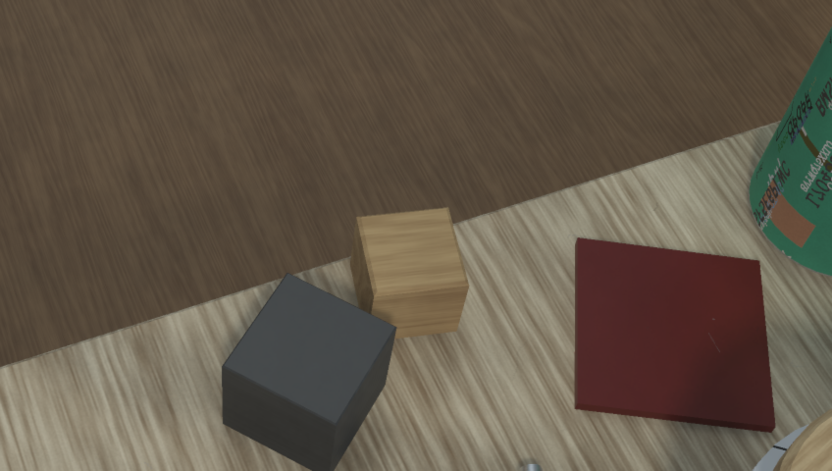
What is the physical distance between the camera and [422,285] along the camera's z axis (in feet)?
1.444

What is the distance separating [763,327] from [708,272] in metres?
0.029

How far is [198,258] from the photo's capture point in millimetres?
1502

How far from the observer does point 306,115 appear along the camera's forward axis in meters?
1.641

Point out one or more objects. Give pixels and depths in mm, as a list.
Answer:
- block (410, 271): 443 mm

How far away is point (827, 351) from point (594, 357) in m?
0.091

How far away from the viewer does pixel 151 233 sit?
1.514 metres

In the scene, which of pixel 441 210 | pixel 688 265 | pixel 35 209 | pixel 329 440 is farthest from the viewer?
pixel 35 209

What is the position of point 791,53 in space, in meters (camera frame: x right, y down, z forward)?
(0.520, -0.252, 1.803)

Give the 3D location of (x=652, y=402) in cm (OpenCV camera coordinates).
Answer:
(8.3, 5.9, 45.7)

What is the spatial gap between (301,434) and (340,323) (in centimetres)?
3.7

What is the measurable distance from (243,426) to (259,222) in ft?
3.670

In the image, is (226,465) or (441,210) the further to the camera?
(441,210)

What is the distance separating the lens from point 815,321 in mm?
491

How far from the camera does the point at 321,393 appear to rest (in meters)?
0.404

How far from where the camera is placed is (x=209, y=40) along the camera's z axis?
1.694 metres

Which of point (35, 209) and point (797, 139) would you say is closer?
point (797, 139)

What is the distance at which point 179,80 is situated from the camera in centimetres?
164.9
